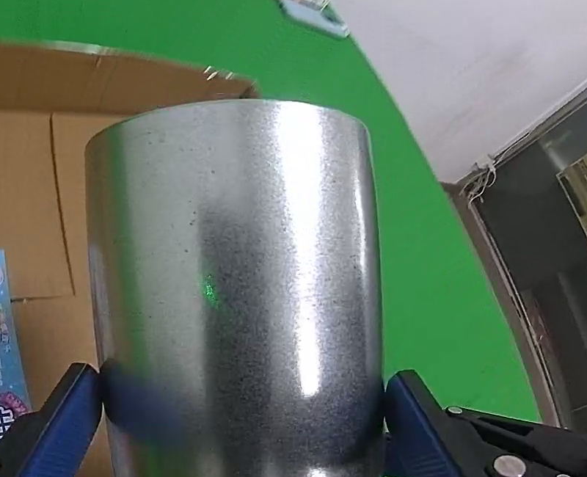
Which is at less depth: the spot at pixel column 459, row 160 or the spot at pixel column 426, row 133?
the spot at pixel column 426, row 133
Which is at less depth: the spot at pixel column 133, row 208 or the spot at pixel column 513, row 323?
the spot at pixel column 133, row 208
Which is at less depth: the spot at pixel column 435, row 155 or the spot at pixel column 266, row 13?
the spot at pixel column 266, row 13
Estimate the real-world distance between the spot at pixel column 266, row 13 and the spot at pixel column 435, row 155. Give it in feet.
4.6 feet
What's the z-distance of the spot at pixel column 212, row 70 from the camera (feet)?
1.2 feet
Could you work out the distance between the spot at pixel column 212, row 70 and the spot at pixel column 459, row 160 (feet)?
6.2 feet
